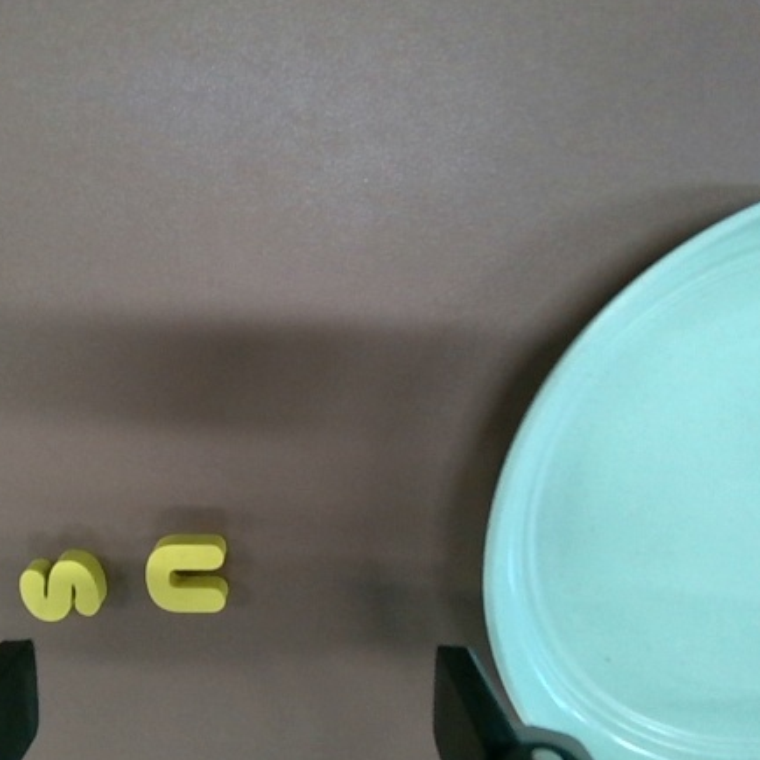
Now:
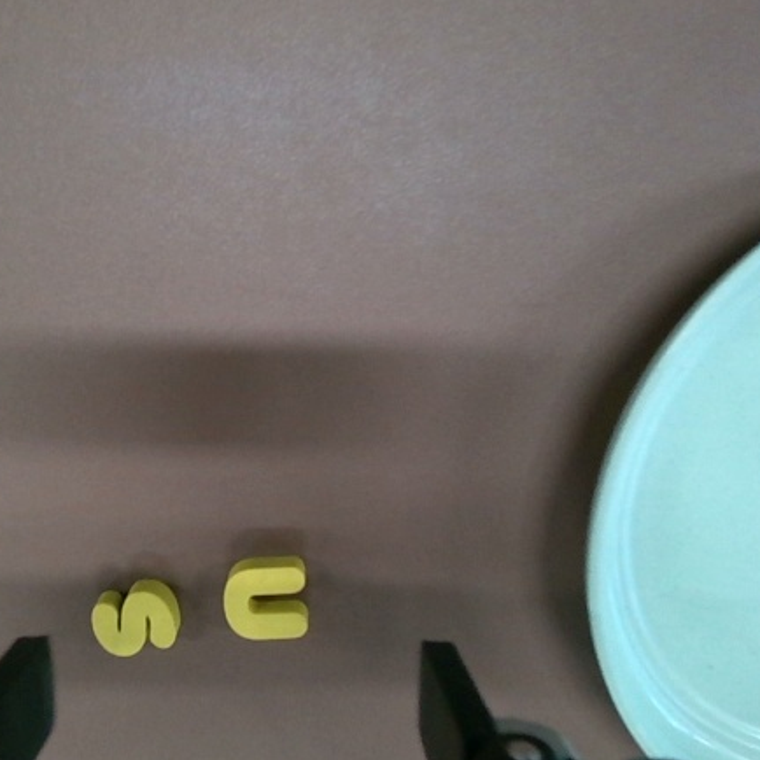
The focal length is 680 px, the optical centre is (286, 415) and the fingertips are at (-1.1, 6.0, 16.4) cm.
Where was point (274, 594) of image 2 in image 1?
[195, 570]
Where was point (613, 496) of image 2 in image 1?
[519, 494]
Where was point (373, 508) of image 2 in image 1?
[293, 491]
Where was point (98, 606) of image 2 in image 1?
[27, 573]
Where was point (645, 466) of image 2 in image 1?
[551, 467]
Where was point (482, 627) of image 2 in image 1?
[389, 608]
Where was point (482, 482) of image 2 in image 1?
[396, 471]
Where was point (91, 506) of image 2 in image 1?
[24, 477]
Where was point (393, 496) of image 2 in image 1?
[311, 480]
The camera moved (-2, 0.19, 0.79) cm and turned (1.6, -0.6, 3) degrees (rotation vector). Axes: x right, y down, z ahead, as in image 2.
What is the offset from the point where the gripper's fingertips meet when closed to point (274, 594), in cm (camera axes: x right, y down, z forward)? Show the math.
Same point in image 1: (195, 570)
Lens distortion: small
With the camera's turn undone = (195, 570) rotated by (-1.6, 0.6, -3) degrees = (210, 594)
Parallax in x = 210 - 274 = -64 px
Pixels from centre = 210 - 286 = -76 px
Depth = (focal length * move right - pixels from centre * move ahead) / parallax = (680 * (-2) - (-76) * 0.79) / (-64) = (-1360 - (-60.04)) / (-64) = -1299.96 / (-64) = 20.3 cm
Right of the camera = (x - centre x) * depth / focal length = (274 - 286) * 20.3 / 680 = -0.4 cm
Down from the camera = (y - centre y) * depth / focal length = (594 - 415) * 20.3 / 680 = 5.3 cm
From the fingertips = (right, down, depth) - fingertips = (-0.4, 5.3, 20.3) - (-1.1, 6.0, 16.4) = (0.7, -0.7, 3.9) cm
Would the fingertips close on that exact spot? no
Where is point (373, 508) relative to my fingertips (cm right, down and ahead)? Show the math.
Same point in image 1: (293, 491)
Lens distortion: small
With the camera's turn undone = (293, 491) rotated by (-1.6, 0.6, -3) degrees = (305, 510)
Parallax in x = 305 - 373 = -68 px
Pixels from centre = 305 - 286 = 19 px
Depth = (focal length * move right - pixels from centre * move ahead) / parallax = (680 * (-2) - 19 * 0.79) / (-68) = (-1360 - 15.01) / (-68) = -1375.01 / (-68) = 20.2 cm
Right of the camera = (x - centre x) * depth / focal length = (373 - 286) * 20.2 / 680 = 2.6 cm
Down from the camera = (y - centre y) * depth / focal length = (508 - 415) * 20.2 / 680 = 2.8 cm
From the fingertips = (right, down, depth) - fingertips = (2.6, 2.8, 20.2) - (-1.1, 6.0, 16.4) = (3.7, -3.2, 3.8) cm
Would the fingertips close on that exact spot? no
